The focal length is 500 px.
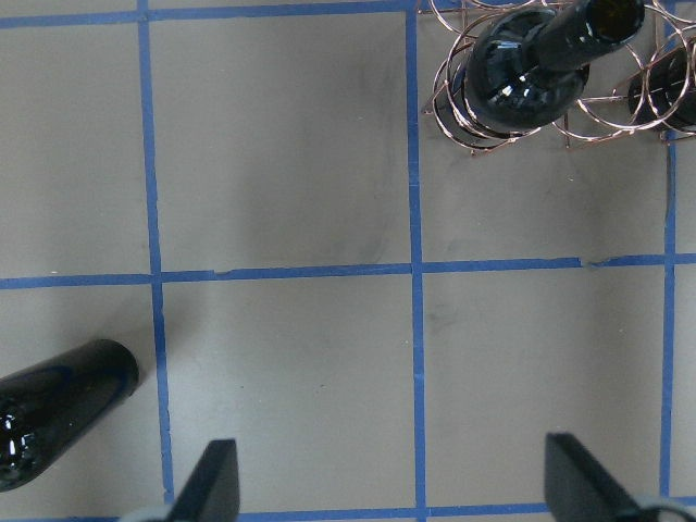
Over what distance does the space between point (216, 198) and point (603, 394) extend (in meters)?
0.409

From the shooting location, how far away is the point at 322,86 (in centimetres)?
45.8

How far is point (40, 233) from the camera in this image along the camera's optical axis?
0.468m

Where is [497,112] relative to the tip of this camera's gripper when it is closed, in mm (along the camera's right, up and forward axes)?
(76, 148, 144)

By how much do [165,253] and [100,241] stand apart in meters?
0.062

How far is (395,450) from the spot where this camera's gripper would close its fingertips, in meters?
0.348

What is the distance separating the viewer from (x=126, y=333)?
47.6 cm

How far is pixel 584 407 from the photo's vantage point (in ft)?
1.576

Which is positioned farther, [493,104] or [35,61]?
[35,61]

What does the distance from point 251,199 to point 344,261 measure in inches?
4.06

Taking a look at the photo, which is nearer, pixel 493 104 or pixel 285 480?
pixel 493 104

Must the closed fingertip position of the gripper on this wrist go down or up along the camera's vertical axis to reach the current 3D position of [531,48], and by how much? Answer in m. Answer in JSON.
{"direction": "up", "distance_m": 0.171}

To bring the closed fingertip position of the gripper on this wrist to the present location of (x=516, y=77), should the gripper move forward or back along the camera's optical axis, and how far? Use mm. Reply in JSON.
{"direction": "forward", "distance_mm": 125}

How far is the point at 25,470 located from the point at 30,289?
0.680ft

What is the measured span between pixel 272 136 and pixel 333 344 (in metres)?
0.201

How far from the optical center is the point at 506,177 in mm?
464

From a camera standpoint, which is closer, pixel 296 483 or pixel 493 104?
pixel 493 104

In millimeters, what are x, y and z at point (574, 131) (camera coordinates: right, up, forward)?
(202, 116, 460)

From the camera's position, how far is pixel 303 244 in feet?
1.537

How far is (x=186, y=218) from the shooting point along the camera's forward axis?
1.531 feet

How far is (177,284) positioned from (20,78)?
0.236m

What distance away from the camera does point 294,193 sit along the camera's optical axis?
0.465 meters

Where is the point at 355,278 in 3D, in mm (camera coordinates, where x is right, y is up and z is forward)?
(1, -20, 471)

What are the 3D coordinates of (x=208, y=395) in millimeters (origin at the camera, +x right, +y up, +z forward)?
(-140, -131, 480)

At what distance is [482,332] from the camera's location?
475 mm
